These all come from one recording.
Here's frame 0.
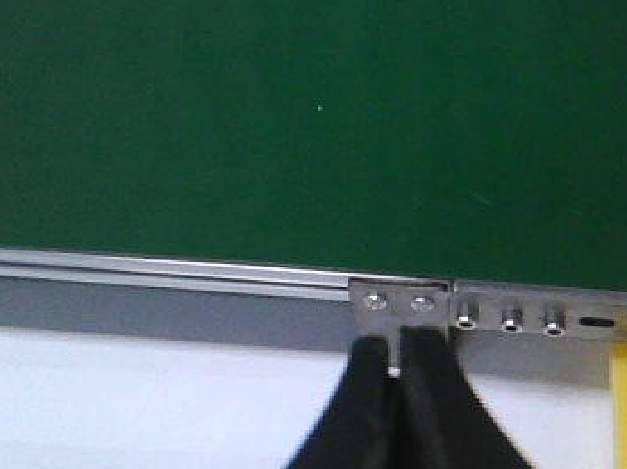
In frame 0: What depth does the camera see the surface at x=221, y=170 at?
12.7 inches
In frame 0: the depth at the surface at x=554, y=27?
13.2 inches
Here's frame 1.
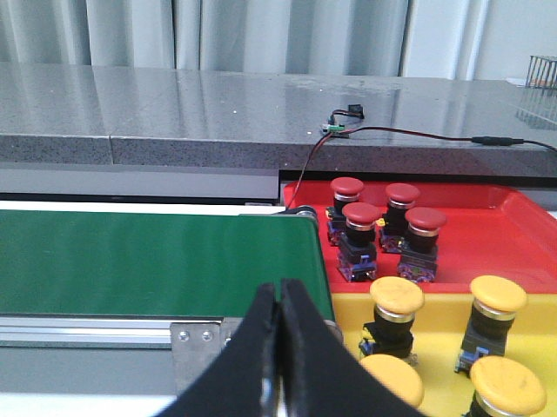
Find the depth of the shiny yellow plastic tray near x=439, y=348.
14.2 inches
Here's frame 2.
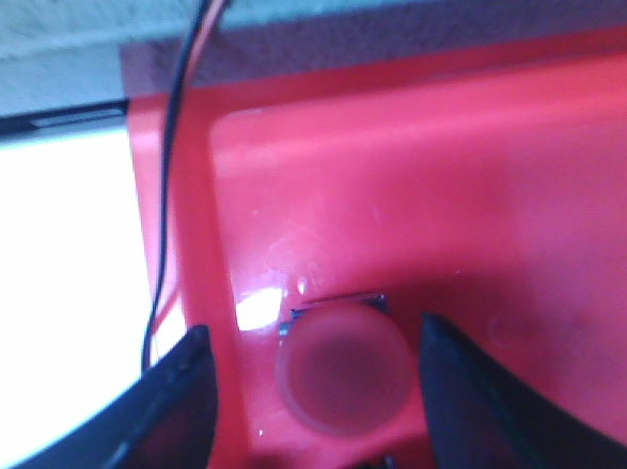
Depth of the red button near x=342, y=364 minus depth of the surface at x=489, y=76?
-3.0 inches
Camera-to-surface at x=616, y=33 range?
7.7 inches
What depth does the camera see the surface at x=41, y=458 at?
2.7 inches
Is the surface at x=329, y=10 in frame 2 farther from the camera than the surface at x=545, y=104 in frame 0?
No
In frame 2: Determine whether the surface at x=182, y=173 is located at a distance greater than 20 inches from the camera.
No
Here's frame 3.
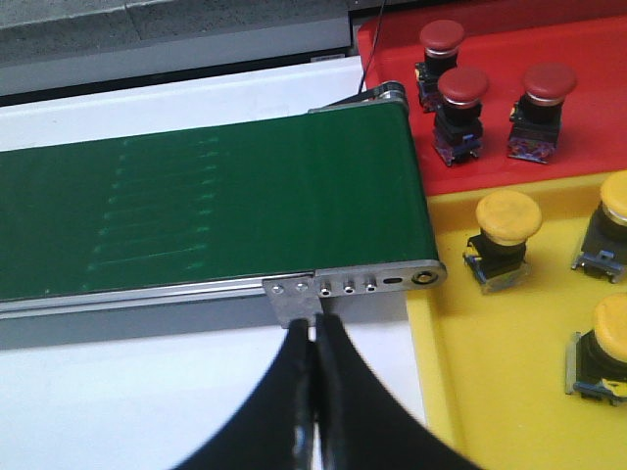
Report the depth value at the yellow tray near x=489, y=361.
12.5 inches
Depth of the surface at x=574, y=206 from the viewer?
14.5 inches
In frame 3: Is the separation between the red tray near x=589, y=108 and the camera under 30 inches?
Yes
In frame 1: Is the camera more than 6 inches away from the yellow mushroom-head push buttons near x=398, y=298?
Yes
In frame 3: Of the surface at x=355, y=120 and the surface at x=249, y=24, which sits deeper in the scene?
The surface at x=249, y=24
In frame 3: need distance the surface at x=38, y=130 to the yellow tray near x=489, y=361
20.2 inches
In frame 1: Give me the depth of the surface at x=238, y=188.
23.7 inches
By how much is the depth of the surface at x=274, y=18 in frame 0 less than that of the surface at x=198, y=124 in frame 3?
6.1 inches
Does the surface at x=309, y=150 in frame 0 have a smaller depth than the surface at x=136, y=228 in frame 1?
Yes
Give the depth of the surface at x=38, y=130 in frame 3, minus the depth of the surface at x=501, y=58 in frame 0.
8.3 inches
